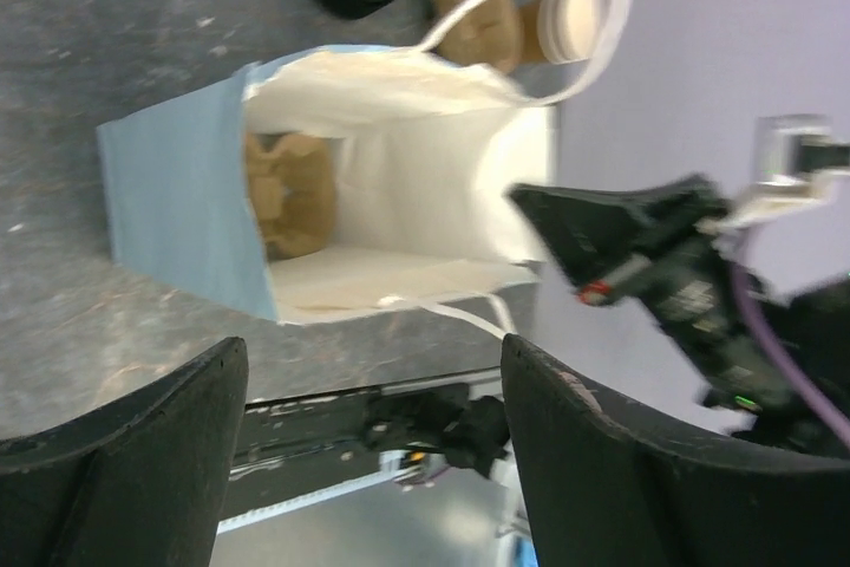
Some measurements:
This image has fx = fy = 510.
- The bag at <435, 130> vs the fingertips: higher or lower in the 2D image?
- Higher.
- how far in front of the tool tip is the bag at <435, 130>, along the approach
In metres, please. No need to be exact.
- 0.25 m forward.
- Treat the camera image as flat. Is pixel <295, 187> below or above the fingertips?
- Above.
